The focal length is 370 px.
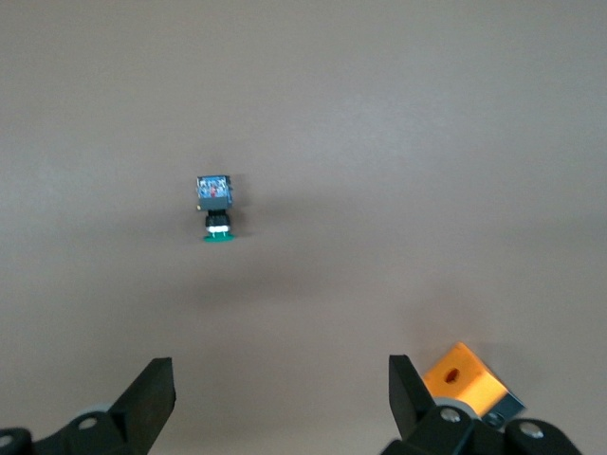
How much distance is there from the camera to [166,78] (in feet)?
1.417

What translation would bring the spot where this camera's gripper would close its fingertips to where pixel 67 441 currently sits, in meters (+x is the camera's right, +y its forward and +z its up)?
(-0.053, -0.067, 0.003)

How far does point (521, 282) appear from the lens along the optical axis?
45.9cm

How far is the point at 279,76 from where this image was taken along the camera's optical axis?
0.428m

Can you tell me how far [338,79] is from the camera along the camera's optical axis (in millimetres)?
427

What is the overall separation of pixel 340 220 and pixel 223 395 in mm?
284

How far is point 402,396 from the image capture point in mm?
127

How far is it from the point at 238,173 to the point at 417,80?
23.8 centimetres

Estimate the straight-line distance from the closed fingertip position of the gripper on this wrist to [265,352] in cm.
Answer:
33.7

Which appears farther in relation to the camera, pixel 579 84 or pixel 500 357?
pixel 500 357

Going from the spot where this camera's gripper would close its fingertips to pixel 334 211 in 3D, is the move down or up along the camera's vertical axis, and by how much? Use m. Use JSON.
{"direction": "up", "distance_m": 0.081}

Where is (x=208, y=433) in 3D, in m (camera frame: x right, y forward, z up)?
(-0.135, 0.502, -0.283)

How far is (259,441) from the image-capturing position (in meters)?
0.503

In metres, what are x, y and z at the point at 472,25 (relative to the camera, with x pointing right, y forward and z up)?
(0.190, 0.414, 0.232)

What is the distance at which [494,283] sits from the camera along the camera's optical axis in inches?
18.13

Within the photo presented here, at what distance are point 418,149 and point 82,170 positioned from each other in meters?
0.413

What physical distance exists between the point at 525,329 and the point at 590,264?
0.112 meters

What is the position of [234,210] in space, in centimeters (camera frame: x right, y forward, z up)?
(-8.8, 45.5, 2.2)

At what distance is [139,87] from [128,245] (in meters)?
0.195

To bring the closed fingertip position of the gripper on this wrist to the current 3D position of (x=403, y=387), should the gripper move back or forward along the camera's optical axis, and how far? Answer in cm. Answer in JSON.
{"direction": "back", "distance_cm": 4.0}

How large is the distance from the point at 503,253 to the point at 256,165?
32.4 centimetres

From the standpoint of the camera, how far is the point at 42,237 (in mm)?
465

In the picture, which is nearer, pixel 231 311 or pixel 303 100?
pixel 303 100

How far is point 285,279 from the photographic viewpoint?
18.37 inches

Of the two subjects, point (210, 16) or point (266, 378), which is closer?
point (210, 16)
